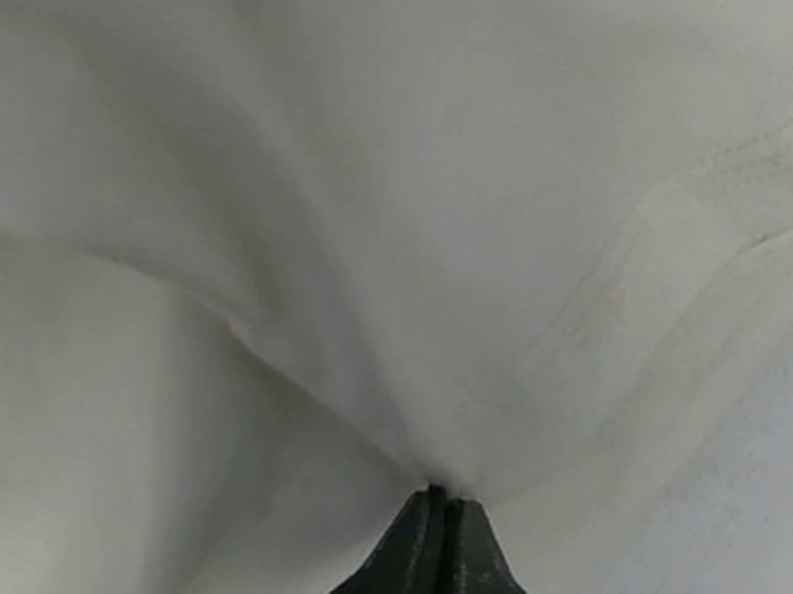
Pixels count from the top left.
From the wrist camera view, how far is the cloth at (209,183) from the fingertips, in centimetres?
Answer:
~6.1 centimetres
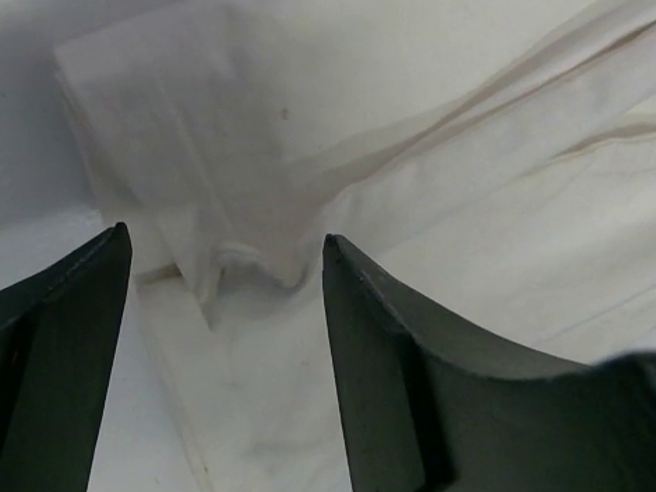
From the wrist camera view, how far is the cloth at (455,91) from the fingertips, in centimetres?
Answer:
~9.7 centimetres
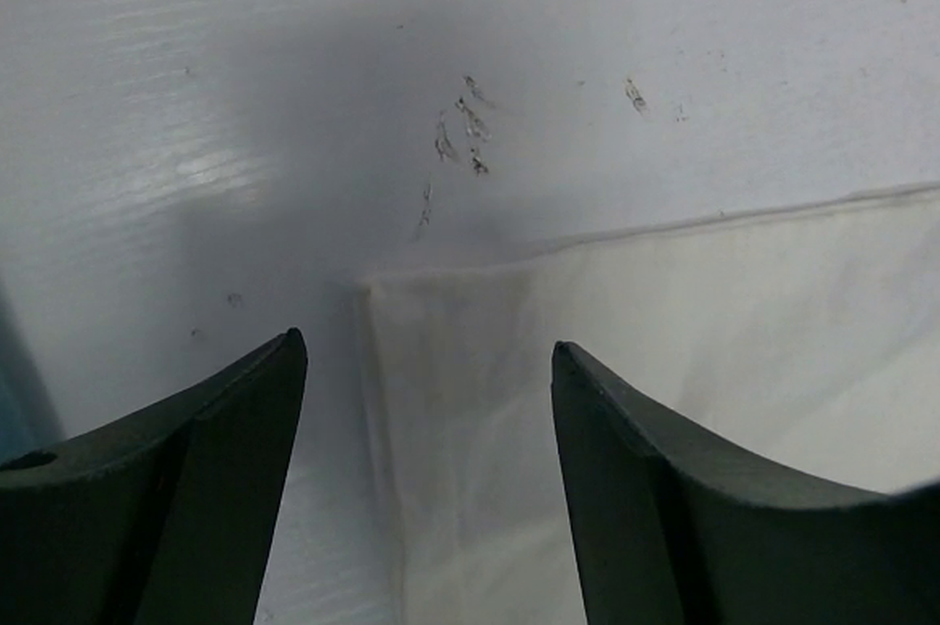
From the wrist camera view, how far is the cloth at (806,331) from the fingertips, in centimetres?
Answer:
~12.6 centimetres
